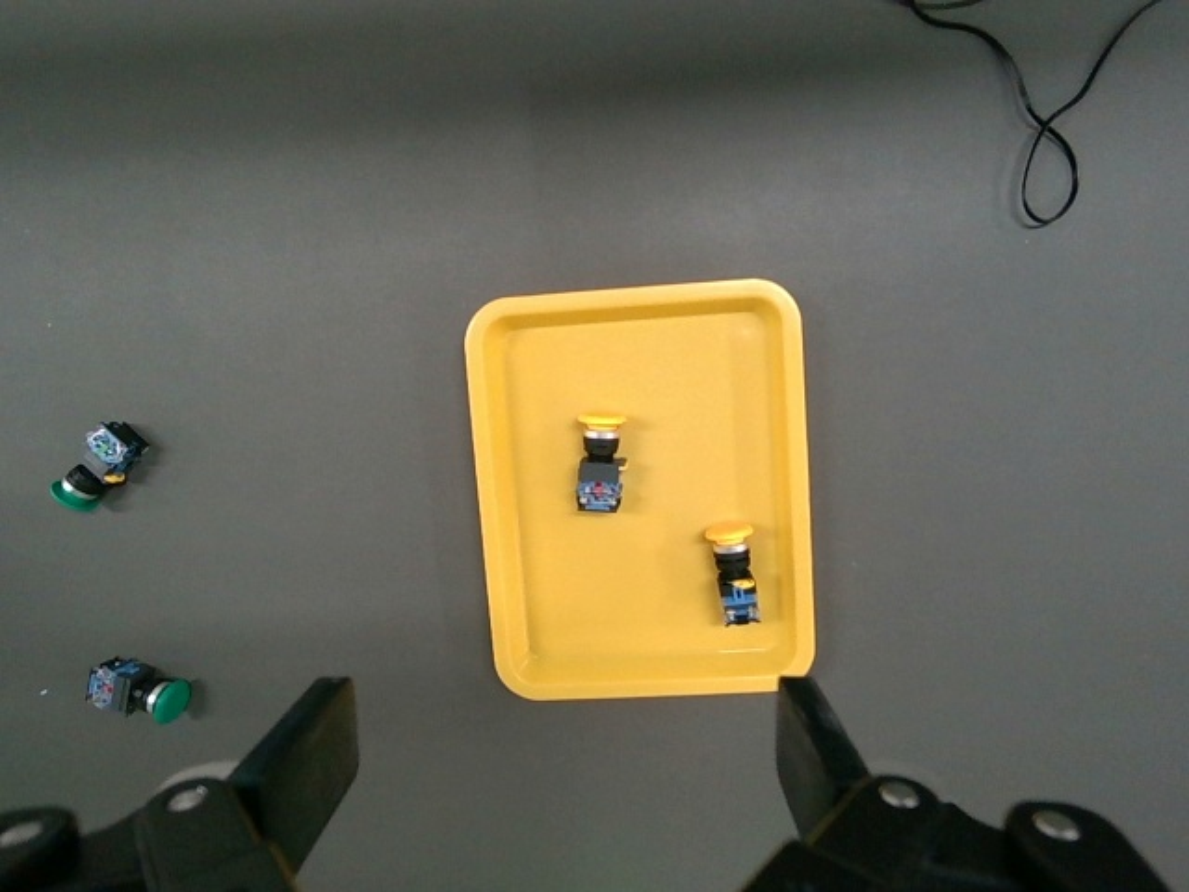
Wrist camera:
For my lab report, what is the width of the yellow tray (centimeters)?

26.4cm

